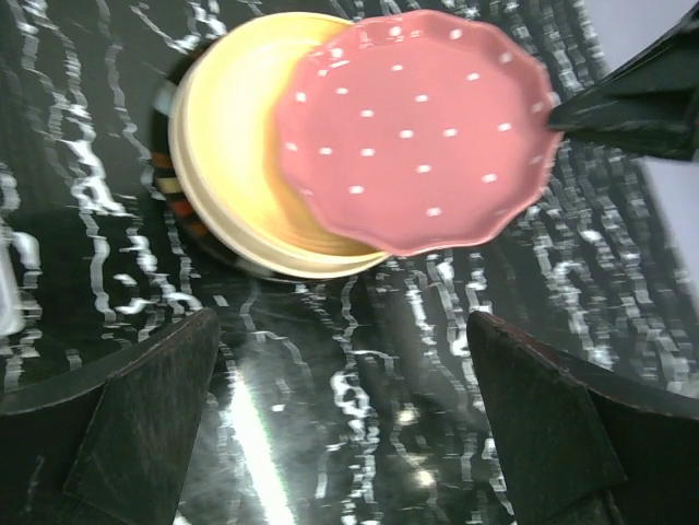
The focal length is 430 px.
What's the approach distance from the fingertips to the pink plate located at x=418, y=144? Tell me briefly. 0.172 m.
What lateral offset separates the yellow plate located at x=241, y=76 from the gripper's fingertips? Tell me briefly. 0.077 m to the left or so.
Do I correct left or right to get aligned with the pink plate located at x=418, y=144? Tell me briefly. Pretty sure it's right.
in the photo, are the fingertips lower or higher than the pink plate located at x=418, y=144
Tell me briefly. The fingertips are lower in the photo.
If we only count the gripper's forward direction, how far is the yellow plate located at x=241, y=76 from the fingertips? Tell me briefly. Still 0.217 m.
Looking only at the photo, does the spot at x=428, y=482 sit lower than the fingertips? Yes.
